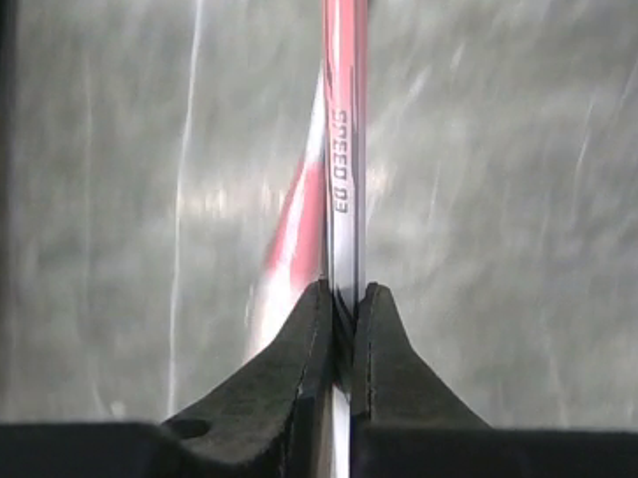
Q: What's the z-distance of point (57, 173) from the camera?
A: Its depth is about 287 millimeters.
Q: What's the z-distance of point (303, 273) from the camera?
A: Its depth is about 254 millimeters.
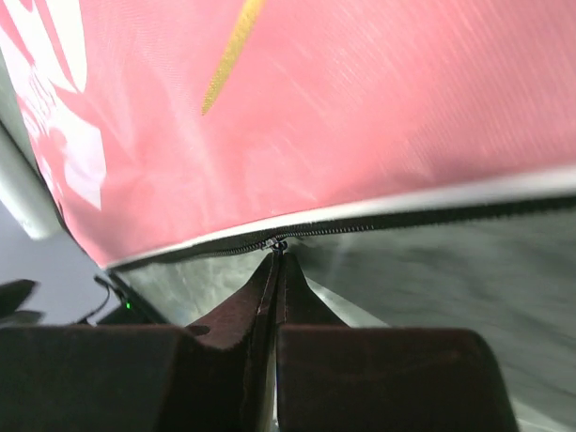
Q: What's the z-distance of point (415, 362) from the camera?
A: Its depth is about 31 millimeters.
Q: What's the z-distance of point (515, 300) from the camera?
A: Its depth is about 84 millimeters.
